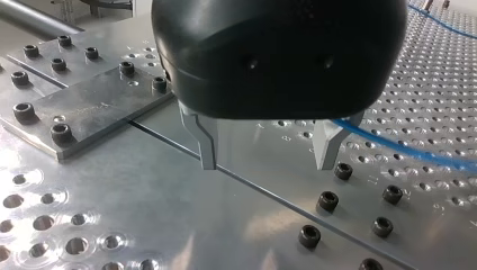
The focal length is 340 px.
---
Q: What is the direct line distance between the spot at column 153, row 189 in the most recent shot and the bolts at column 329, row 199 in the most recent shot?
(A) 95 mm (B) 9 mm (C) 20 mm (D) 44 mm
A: A
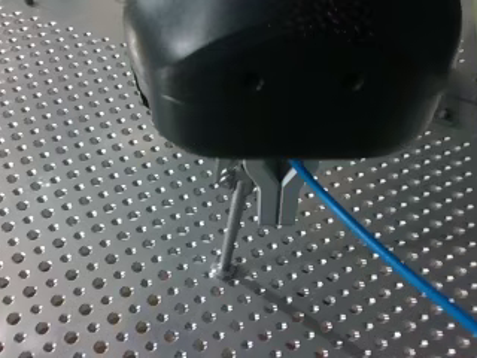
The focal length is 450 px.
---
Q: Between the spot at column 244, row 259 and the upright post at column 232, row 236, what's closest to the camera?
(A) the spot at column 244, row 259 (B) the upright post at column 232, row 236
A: B
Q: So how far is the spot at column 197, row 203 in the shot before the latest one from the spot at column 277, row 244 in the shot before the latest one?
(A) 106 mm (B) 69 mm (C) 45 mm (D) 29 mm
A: C
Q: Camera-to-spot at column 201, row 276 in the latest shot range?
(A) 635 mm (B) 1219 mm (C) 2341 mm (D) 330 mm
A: D
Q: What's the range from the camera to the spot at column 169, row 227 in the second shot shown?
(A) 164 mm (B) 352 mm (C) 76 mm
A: B
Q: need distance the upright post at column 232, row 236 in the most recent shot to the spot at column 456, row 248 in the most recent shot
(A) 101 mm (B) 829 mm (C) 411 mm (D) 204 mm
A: D
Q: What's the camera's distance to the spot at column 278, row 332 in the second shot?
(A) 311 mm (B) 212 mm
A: A
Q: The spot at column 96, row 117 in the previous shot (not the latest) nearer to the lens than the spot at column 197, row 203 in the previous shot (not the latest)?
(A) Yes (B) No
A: B
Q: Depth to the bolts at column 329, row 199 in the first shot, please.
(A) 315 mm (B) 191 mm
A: B
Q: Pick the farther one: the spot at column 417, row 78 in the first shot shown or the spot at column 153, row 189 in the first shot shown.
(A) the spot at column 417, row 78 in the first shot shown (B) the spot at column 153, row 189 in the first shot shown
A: A
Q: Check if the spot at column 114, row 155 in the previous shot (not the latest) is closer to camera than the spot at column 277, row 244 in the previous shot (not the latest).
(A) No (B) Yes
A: A
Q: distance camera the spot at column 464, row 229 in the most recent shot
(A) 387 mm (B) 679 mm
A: A
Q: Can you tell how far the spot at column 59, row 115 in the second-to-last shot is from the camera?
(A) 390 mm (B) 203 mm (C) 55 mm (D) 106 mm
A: B
